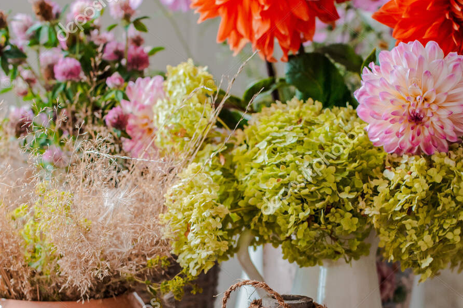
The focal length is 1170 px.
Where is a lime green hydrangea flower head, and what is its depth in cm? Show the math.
Location: (306, 180)
Edge pixels: (289, 101), (324, 259)
Size in the image = sqrt((324 - 289)^2 + (259 - 101)^2) = 162 px
Actual size ≈ 13.4 cm
Distance from the camera = focal length * actual size / size in the image = 1170 * 13.4 / 162 = 96.8 cm
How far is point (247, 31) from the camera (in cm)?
101.8
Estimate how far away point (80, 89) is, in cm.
111.0
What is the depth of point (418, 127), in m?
0.928
